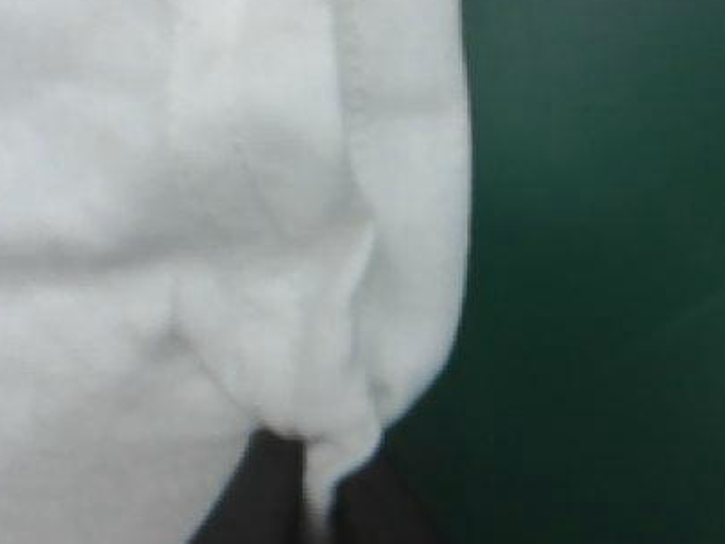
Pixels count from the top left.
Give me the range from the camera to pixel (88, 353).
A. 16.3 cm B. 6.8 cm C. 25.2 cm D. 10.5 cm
D.

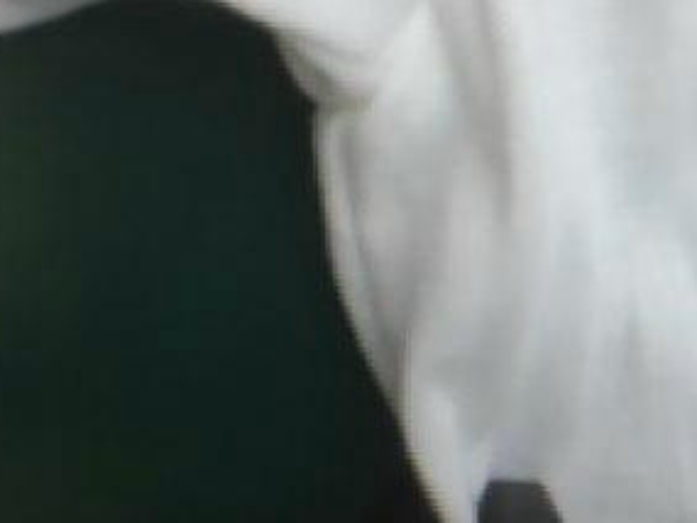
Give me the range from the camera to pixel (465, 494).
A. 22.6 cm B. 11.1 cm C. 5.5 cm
B.

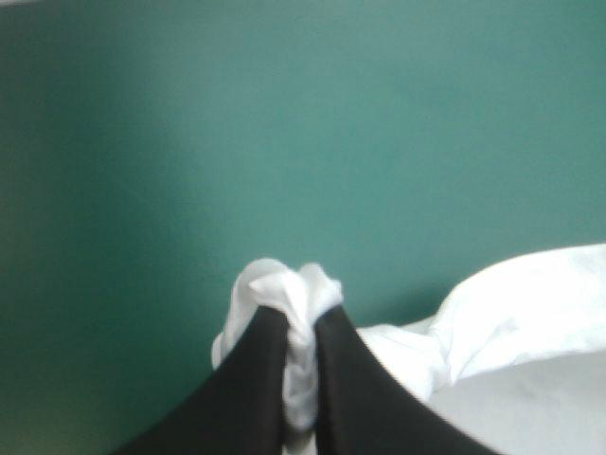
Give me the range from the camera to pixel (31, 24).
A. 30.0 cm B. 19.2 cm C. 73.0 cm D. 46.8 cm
D.

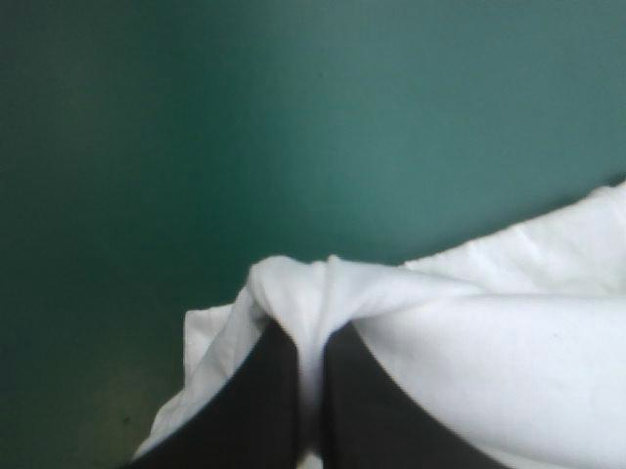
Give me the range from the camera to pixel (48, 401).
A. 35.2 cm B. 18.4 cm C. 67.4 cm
B.

